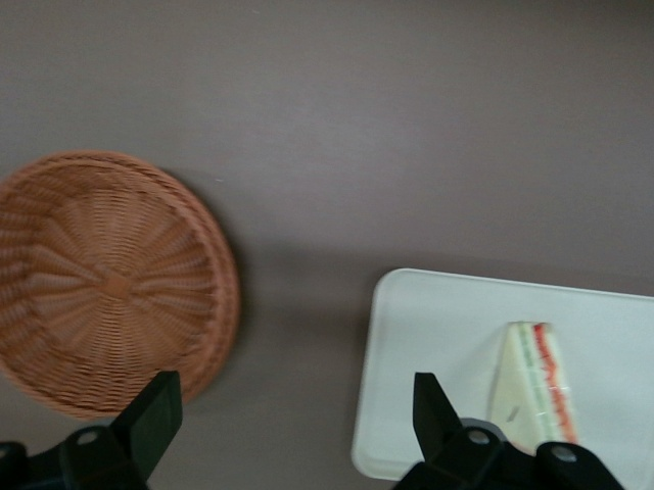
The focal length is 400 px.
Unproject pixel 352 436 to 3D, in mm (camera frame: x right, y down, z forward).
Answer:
(27, 230, 488)

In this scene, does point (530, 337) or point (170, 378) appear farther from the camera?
point (530, 337)

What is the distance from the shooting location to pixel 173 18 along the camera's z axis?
420 mm

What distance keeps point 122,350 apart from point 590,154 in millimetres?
576

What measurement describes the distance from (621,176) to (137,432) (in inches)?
20.23

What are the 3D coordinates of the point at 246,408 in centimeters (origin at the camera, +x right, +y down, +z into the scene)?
(-10.2, 19.4, 48.4)

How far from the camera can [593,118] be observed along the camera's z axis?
0.43m

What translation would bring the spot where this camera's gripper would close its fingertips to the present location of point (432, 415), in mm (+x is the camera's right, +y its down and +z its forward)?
(43, -3, -47)

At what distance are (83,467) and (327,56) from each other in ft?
1.39

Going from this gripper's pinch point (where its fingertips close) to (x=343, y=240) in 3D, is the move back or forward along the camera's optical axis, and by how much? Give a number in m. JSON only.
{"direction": "forward", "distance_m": 0.288}

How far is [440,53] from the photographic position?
0.42 m

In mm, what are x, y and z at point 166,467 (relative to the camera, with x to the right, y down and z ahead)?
(-207, 274, 498)

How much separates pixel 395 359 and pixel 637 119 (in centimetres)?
37.4

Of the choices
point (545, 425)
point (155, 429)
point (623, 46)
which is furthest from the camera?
point (623, 46)

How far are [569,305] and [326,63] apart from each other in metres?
0.39

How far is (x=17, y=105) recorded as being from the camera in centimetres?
43.6

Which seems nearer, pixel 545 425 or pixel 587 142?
pixel 545 425

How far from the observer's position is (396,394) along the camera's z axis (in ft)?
1.56

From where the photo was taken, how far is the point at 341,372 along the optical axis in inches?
18.71

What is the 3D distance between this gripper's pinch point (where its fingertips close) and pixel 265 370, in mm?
332

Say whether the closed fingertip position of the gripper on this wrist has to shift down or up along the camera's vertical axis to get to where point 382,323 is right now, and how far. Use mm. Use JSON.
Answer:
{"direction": "down", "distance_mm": 33}

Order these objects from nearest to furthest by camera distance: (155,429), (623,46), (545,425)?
(155,429) < (545,425) < (623,46)

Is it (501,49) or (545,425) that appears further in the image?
(501,49)

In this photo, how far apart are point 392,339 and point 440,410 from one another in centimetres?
35.6

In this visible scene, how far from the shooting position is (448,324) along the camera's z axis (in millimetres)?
463

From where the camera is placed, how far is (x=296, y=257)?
1.493ft

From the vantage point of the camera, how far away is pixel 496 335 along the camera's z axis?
1.521 ft
